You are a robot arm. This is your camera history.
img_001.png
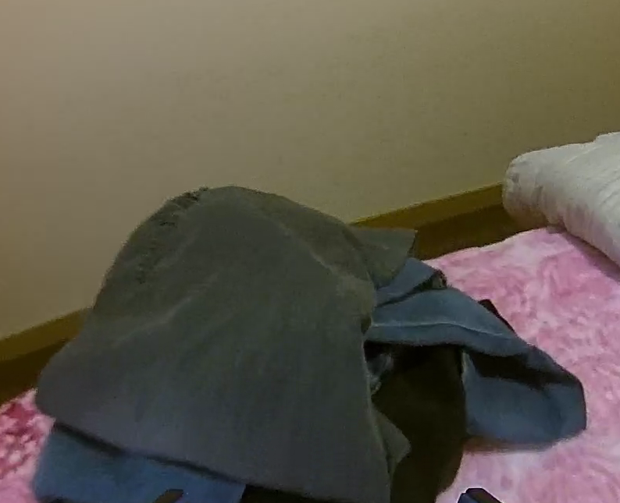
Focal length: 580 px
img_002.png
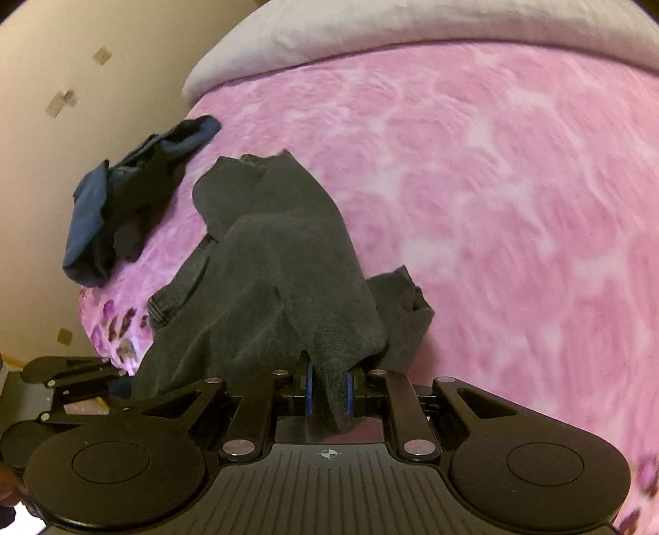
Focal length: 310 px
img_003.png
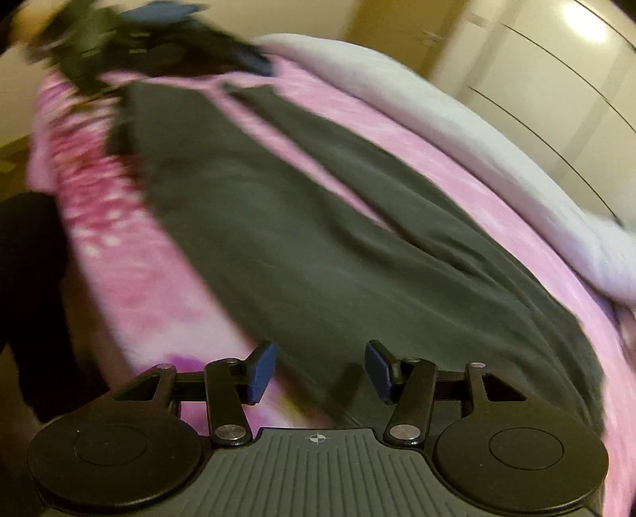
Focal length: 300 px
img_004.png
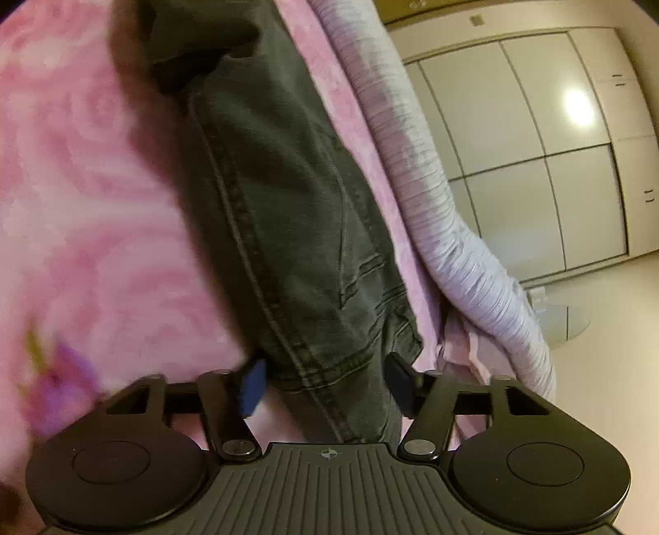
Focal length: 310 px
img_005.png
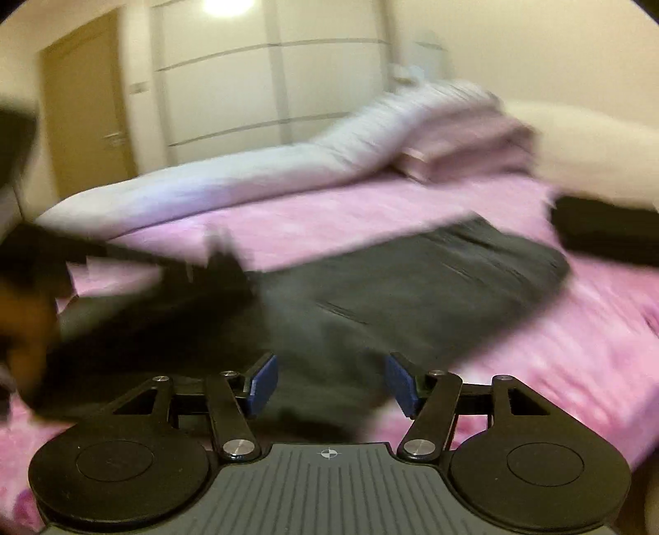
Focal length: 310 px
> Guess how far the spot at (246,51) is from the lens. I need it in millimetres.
~1527 mm
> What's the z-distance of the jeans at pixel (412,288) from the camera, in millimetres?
~294 mm
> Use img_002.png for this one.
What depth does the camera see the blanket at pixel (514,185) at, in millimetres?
~288 mm
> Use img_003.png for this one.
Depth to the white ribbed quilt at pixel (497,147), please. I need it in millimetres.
~660 mm
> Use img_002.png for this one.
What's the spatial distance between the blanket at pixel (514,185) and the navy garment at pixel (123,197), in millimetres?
~673 mm
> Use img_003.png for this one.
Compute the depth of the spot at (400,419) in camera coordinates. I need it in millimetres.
~63 mm
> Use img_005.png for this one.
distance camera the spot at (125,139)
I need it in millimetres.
~1551 mm
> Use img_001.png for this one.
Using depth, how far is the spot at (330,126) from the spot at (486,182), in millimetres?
~595 mm
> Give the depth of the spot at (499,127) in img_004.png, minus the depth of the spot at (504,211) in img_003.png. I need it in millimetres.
841 mm
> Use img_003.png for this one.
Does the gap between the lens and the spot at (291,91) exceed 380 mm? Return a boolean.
true
